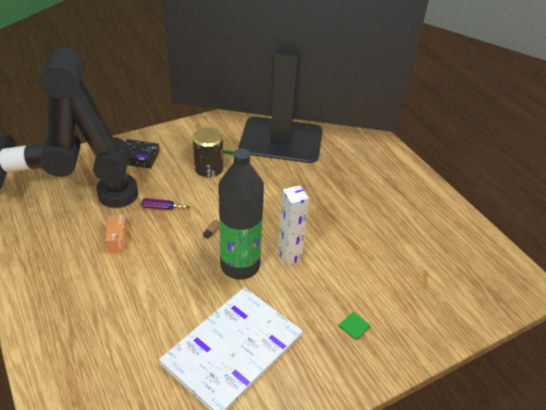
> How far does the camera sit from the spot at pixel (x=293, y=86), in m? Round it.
1.4 metres
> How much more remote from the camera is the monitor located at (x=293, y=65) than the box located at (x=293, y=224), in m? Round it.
0.2 metres
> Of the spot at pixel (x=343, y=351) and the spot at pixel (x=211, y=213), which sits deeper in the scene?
the spot at pixel (x=211, y=213)
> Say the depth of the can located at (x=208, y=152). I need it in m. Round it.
1.4 metres
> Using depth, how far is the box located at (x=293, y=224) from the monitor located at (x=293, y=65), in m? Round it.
0.4 metres
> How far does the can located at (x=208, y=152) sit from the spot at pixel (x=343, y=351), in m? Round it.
0.6 metres
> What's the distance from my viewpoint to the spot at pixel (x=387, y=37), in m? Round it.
1.3 metres
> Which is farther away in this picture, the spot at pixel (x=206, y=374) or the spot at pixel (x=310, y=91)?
the spot at pixel (x=310, y=91)
